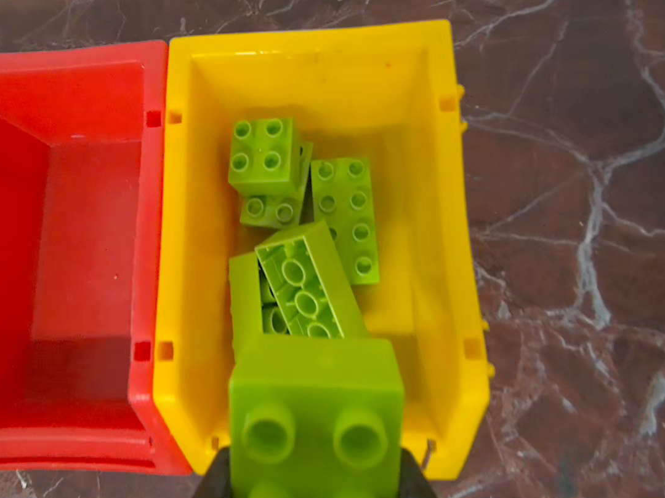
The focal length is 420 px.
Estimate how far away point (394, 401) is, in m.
0.073
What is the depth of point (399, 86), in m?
0.201
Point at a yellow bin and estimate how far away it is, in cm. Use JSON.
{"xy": [366, 86], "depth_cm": 20.0}
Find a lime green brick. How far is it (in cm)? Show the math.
Pixel: (316, 393)
Endpoints: (230, 465), (399, 465)
Apparent span = 399 - 230 = 169 px
Real span ≈ 3.1 cm
Depth = focal length * real span / apparent span = 420 * 3.1 / 169 = 7.7 cm
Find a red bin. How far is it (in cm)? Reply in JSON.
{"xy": [12, 366], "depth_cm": 22.7}
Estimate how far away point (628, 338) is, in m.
0.216
